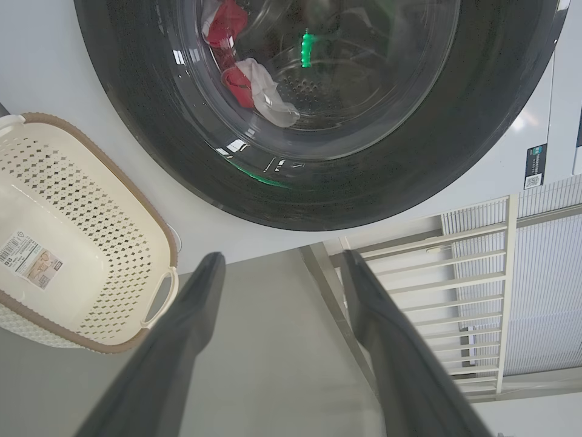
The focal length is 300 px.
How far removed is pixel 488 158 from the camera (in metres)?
0.39

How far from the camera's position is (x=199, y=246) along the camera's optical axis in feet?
1.76

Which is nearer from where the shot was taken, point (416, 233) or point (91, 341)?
point (91, 341)

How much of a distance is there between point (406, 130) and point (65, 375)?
58.4cm

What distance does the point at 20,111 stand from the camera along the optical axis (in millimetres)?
396

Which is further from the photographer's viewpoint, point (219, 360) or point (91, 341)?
point (219, 360)

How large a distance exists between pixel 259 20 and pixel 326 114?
166 mm

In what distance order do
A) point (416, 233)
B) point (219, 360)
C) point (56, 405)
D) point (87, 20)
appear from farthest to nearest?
point (416, 233), point (219, 360), point (56, 405), point (87, 20)

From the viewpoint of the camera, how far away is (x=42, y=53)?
1.126 feet

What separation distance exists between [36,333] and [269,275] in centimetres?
87.1

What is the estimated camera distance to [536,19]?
26.0 cm

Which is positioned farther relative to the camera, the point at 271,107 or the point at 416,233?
the point at 416,233

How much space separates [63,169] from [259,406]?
0.81 meters

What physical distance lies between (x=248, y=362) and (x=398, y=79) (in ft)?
2.71

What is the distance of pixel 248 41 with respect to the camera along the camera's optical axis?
0.42 m

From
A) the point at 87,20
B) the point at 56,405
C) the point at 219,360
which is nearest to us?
the point at 87,20

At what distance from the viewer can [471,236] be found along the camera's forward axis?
1.47 metres

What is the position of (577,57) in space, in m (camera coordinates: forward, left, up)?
(0.305, -0.310, 0.174)

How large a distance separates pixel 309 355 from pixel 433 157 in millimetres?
1185

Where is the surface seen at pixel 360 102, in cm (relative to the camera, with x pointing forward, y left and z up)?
(41.7, -9.9, 16.4)

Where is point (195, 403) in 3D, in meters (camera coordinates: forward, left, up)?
(0.629, 0.207, -0.402)

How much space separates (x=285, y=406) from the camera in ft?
3.28

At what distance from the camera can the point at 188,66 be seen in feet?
1.16
